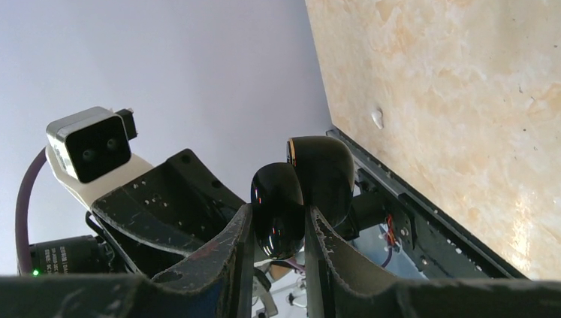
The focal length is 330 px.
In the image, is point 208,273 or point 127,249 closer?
point 208,273

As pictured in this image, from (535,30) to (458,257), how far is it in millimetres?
286

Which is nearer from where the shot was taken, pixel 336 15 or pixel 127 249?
pixel 127 249

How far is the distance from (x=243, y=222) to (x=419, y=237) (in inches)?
17.55

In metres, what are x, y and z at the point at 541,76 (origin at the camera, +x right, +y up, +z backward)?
(0.179, 0.057, -0.215)

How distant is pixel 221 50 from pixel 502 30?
0.600 metres

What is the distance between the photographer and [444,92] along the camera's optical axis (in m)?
0.324

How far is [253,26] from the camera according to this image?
729 mm

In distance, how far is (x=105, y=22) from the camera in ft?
2.217

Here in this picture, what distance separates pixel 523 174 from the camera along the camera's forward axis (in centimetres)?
25.7

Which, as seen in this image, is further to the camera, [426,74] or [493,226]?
[426,74]

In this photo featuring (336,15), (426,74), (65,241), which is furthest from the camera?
(336,15)

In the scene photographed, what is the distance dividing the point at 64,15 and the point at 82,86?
0.459 ft

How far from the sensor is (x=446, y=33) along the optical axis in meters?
0.294

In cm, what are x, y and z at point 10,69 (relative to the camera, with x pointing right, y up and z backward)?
(-54.5, 18.1, -67.2)

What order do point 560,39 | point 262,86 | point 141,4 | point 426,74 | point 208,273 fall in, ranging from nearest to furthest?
1. point 208,273
2. point 560,39
3. point 426,74
4. point 141,4
5. point 262,86

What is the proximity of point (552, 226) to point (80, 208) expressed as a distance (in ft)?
2.942

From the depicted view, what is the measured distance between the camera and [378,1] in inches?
15.48

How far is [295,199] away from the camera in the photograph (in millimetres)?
129

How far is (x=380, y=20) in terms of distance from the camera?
0.402 metres

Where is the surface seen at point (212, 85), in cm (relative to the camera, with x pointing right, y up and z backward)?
(-15.5, 17.0, -75.9)

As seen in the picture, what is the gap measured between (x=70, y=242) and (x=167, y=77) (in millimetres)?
537

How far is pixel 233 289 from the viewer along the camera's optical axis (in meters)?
0.080
